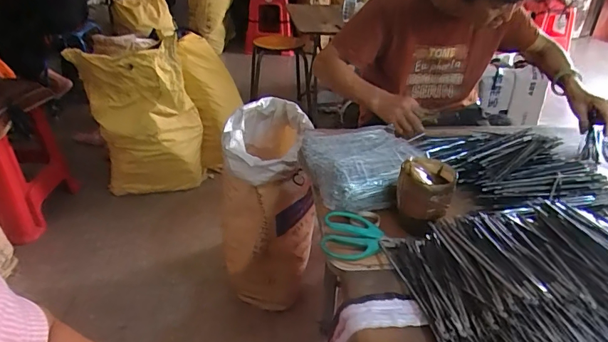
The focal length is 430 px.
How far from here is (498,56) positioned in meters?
2.557

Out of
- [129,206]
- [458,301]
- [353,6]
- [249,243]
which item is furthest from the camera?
[353,6]

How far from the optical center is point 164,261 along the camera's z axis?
1.586 m

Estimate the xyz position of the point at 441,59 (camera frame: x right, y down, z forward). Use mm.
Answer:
(365, -297, 1155)

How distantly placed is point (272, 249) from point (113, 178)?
0.865 metres

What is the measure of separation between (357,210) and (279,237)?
54.5 cm

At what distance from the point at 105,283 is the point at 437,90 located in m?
1.261

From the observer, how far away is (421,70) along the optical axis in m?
1.169

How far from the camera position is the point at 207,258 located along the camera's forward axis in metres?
1.536

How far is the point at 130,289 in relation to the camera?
4.889 ft

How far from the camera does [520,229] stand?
0.613 m

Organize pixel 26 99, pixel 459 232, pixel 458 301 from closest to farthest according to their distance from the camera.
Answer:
pixel 458 301
pixel 459 232
pixel 26 99

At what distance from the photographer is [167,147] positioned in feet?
5.541

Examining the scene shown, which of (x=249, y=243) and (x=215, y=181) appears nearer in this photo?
(x=249, y=243)

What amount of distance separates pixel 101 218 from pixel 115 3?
4.155 ft

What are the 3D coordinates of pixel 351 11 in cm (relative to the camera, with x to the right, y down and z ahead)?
(23.0, -77.3, 210.7)

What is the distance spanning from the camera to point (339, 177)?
72.7cm

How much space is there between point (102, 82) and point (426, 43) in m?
1.108

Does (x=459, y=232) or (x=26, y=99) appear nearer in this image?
(x=459, y=232)

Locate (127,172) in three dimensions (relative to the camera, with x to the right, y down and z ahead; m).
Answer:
(-0.701, 0.007, 1.719)

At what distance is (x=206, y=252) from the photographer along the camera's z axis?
155.5 centimetres

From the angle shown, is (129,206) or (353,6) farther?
(353,6)

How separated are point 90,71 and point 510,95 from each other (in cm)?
217.7
